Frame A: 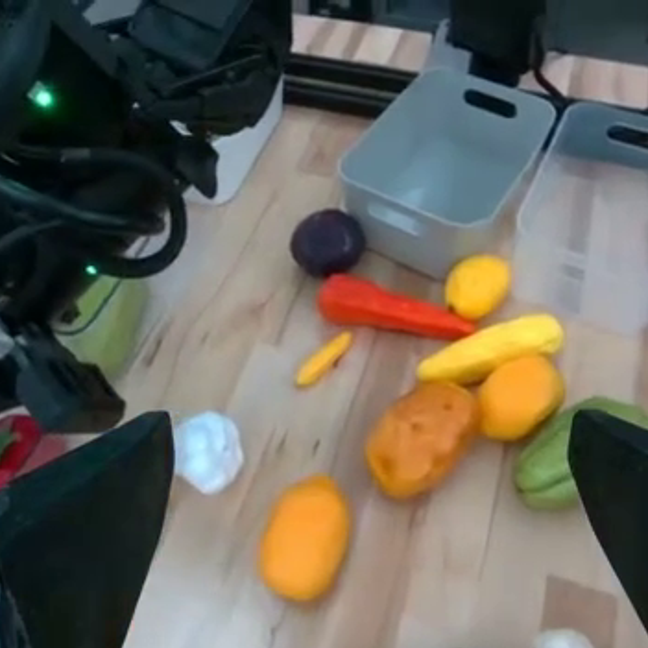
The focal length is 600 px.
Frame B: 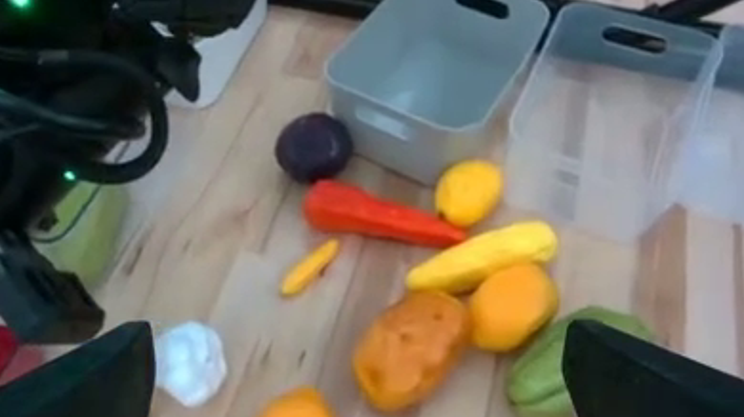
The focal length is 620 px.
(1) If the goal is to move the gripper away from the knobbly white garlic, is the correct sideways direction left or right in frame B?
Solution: right
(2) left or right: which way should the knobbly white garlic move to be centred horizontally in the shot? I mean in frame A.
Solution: right
